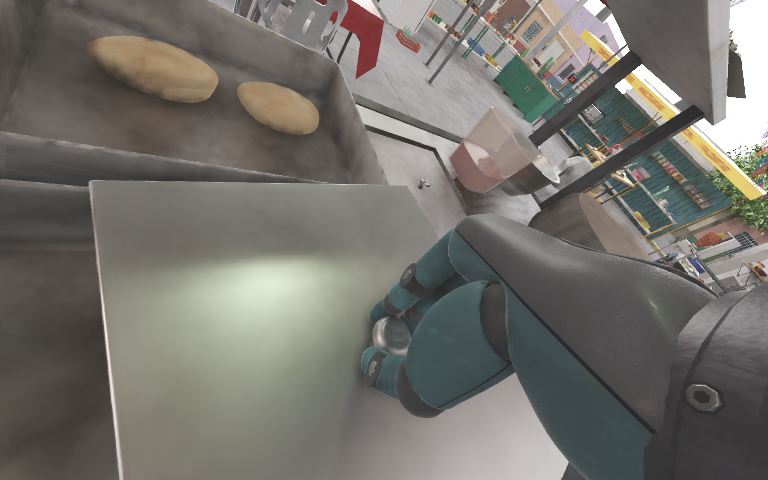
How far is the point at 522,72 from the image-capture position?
7704 mm

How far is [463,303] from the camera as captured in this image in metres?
0.082

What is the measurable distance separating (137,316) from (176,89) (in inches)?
11.20

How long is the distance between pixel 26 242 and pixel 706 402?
0.319 metres

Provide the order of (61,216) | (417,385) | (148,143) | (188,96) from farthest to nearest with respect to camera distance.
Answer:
(188,96), (148,143), (61,216), (417,385)

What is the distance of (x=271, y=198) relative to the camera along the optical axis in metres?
0.194

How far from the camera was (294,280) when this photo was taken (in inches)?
6.67

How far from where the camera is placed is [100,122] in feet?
0.844

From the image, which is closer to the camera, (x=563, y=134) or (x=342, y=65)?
(x=342, y=65)

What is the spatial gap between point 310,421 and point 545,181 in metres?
0.796

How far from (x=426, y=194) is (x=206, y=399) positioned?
19.53 inches

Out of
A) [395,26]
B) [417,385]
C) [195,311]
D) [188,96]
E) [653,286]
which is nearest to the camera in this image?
[653,286]

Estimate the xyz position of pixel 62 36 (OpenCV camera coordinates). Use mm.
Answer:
(-327, -207, 280)

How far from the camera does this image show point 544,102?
24.476ft

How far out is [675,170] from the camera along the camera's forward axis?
8277 mm

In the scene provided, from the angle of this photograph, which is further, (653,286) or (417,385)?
(417,385)

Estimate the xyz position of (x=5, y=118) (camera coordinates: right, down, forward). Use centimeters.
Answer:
(-29.6, -9.5, 21.5)

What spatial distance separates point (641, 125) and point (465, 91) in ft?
24.352

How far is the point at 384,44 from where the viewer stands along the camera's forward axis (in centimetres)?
419.3

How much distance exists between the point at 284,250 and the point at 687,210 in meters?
12.176

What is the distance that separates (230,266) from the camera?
0.505 ft

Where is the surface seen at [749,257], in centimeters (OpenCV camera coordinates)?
(759.0, 36.3, 571.7)

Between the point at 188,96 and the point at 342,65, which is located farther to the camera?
the point at 342,65
